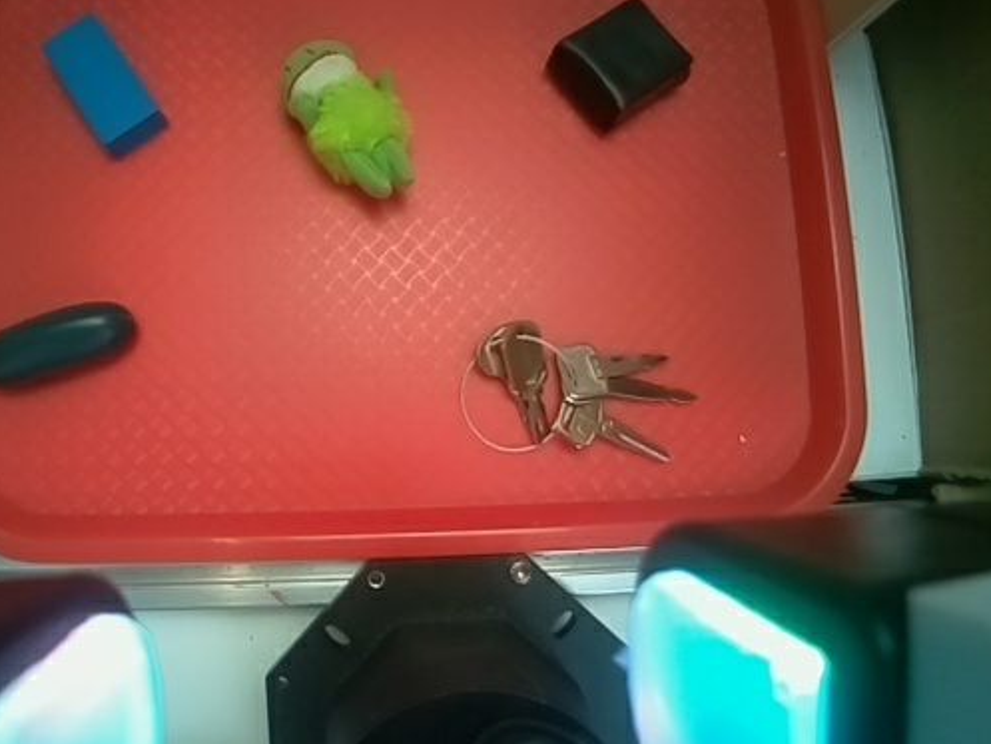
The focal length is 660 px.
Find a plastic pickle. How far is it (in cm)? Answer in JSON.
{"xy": [54, 344], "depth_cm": 26.7}
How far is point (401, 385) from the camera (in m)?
0.290
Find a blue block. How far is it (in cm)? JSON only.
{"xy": [104, 82], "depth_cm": 28.0}
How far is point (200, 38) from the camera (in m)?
0.296
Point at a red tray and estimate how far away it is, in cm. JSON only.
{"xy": [373, 509], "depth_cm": 28.7}
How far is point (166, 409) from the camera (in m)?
0.286
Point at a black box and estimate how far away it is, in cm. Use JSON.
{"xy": [619, 62], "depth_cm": 28.3}
